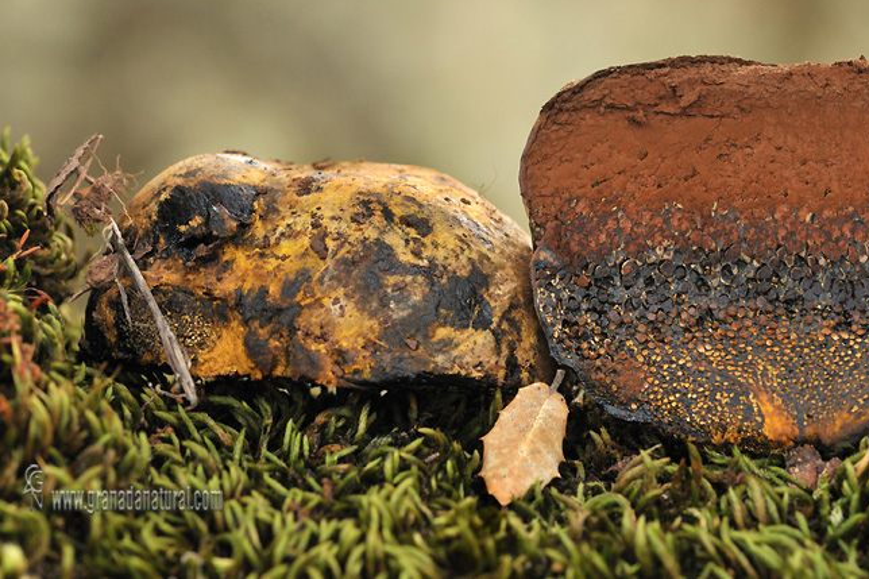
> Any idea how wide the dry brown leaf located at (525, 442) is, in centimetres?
approximately 1.0 centimetres
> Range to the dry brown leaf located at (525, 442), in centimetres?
approximately 14.3 centimetres
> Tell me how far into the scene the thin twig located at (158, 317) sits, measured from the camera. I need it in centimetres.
approximately 14.8 centimetres
